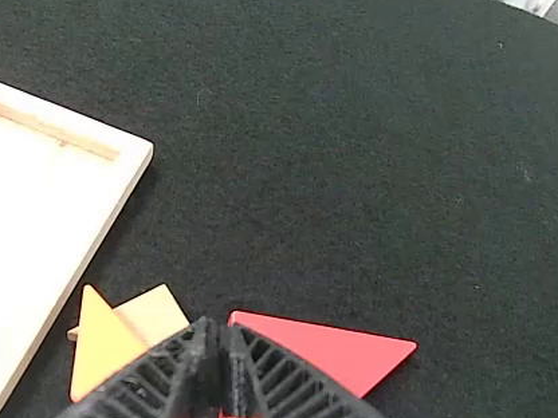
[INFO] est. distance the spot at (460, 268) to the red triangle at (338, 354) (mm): 70
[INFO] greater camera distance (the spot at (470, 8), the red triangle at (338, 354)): spot at (470, 8)
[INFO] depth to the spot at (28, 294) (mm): 187
